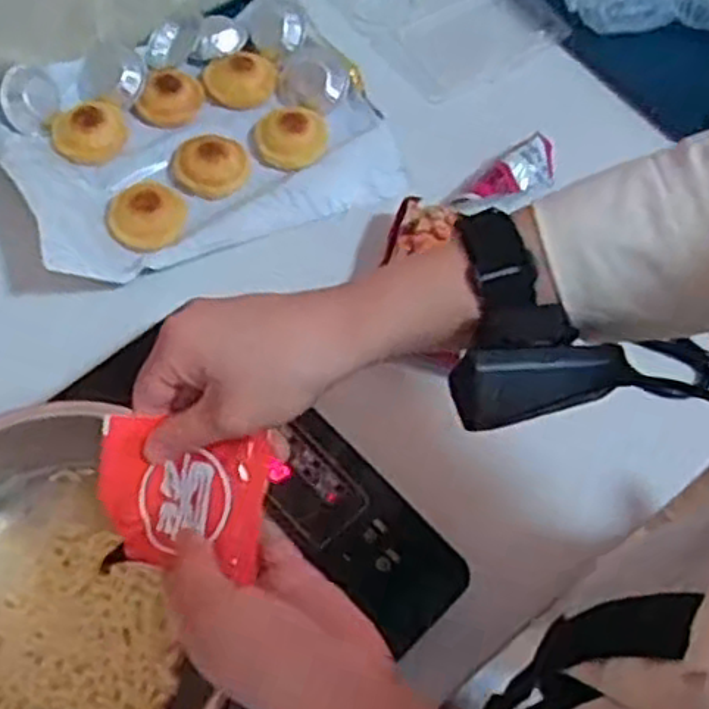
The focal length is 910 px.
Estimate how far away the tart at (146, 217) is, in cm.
77.1
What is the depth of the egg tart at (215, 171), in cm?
80.1
